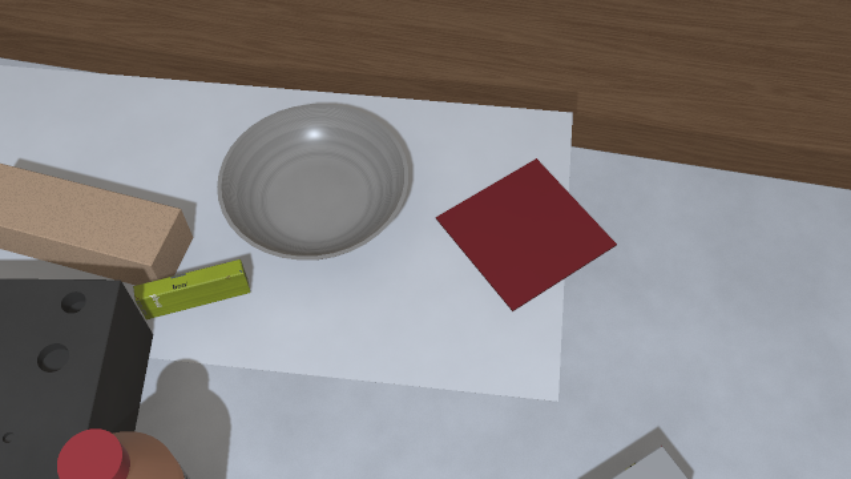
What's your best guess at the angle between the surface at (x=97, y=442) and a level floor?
0 degrees
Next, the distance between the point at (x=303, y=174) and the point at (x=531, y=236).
0.174m
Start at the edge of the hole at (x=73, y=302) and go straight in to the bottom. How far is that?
0.012m
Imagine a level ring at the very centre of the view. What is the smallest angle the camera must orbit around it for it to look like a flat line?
58 degrees
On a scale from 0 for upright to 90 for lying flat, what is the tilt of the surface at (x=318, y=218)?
90 degrees
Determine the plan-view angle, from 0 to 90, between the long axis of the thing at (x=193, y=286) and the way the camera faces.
75 degrees
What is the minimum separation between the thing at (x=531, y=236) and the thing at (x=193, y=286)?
0.140m
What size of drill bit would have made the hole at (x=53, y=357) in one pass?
0.018m
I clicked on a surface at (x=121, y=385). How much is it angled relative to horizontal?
90 degrees
